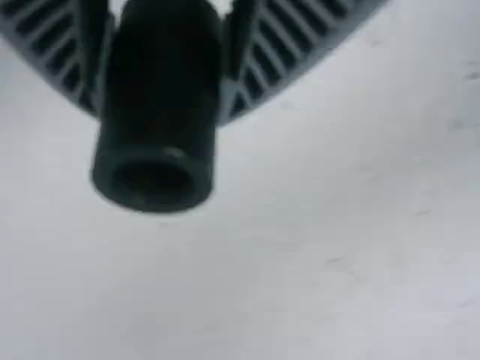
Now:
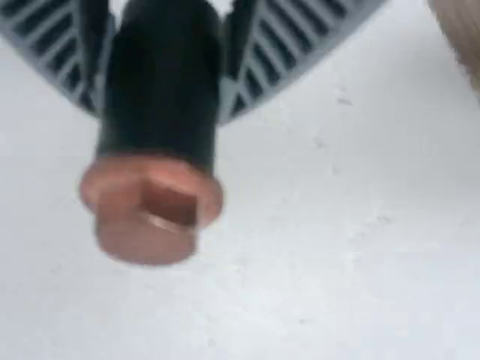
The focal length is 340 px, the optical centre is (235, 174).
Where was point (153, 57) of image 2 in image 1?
moved
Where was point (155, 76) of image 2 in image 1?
moved
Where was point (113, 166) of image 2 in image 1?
moved
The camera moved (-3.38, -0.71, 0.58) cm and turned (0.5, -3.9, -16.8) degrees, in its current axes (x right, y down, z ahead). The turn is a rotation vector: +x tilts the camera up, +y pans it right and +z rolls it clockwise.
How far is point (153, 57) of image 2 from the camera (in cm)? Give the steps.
Same point in image 1: it moved, so can't triangulate
Depth by eye ≈ 10.7 cm
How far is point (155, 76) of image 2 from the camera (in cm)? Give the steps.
Same point in image 1: it moved, so can't triangulate
Depth by eye ≈ 10.4 cm
